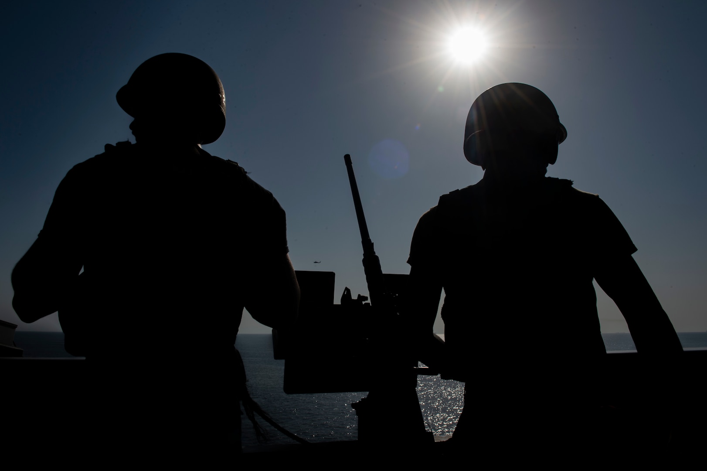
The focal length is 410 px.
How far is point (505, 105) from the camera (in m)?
1.16
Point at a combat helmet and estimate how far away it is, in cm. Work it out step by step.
Location: (177, 93)
Endpoints: (130, 78), (224, 109)
Apparent span = sqrt((224 - 130)^2 + (109 - 78)^2) = 99 px
True span ≈ 25.0 cm
Distance from the camera = focal length * true span / apparent span = 410 * 25.0 / 99 = 103.5 cm
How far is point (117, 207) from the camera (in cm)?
84.9
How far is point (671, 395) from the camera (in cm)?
84.8
